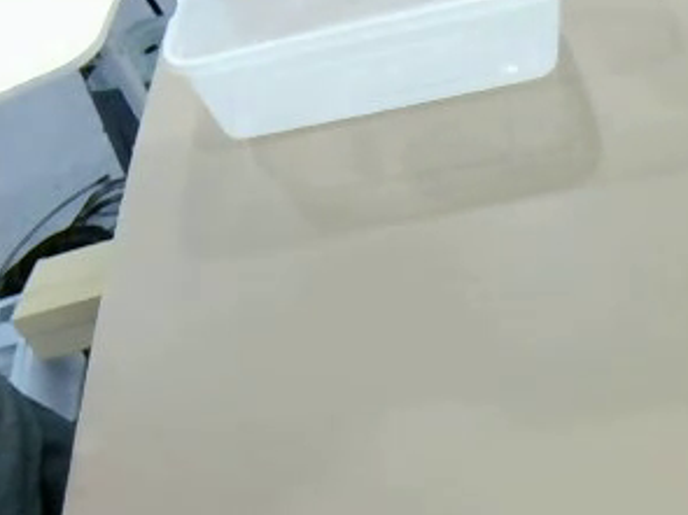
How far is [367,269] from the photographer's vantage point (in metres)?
0.604

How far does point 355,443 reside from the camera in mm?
510

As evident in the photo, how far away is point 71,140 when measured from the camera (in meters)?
2.594

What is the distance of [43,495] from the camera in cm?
70.7

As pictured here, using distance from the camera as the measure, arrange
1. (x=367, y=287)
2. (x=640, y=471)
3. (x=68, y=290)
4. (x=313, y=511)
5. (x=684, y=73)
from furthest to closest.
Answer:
(x=68, y=290), (x=684, y=73), (x=367, y=287), (x=313, y=511), (x=640, y=471)

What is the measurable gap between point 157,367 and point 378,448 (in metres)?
0.186

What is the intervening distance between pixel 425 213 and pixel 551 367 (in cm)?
16.7

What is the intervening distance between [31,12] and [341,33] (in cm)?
67.5

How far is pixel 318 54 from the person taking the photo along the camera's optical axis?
2.136 ft

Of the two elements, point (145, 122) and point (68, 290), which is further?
point (68, 290)

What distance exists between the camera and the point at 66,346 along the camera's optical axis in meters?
1.753

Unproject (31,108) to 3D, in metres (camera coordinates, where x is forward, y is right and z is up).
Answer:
(2.829, -1.092, 0.547)

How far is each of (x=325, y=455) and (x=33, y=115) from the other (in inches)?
102.24

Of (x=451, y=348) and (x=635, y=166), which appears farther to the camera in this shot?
(x=635, y=166)

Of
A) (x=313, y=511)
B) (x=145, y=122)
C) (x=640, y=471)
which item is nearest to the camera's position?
(x=640, y=471)

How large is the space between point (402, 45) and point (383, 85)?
0.044 m

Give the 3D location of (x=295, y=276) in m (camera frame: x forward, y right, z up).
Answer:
(0.618, -0.036, -0.013)

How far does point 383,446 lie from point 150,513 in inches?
6.20

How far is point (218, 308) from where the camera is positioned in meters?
0.618

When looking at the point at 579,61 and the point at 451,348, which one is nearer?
the point at 451,348

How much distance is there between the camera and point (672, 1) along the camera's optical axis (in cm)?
73.1

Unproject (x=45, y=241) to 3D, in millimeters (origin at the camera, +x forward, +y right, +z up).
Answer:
(2257, -824, 63)

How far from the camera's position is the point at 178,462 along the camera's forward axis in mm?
537
